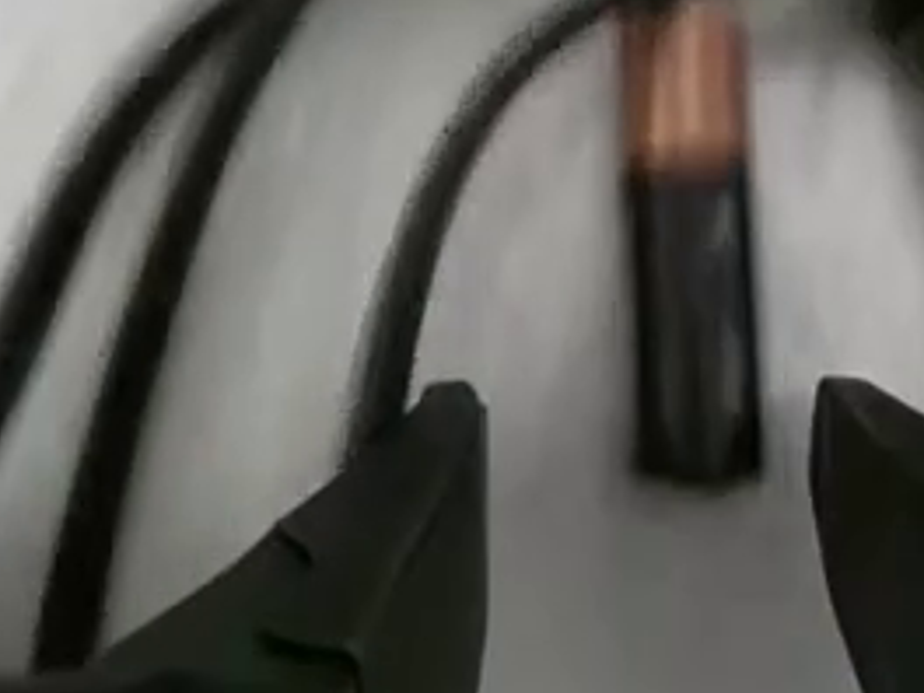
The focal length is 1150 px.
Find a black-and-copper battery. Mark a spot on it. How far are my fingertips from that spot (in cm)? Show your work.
Where the fingertips would meet: at (672, 453), depth ≈ 10.9 cm
Black-and-copper battery: at (687, 190), depth ≈ 11.8 cm
Forward = object depth − fingertip depth = 11.8 − 10.9 = 0.9 cm
Right of the fingertips ≈ 0.3 cm
Down from the fingertips ≈ -2.6 cm
Distance = √(forward² + right² + down²) = √(0.9² + 0.3² + (-2.6)²) = 2.8 cm
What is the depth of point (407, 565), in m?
0.070
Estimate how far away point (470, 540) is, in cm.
8.9
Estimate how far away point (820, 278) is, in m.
0.124
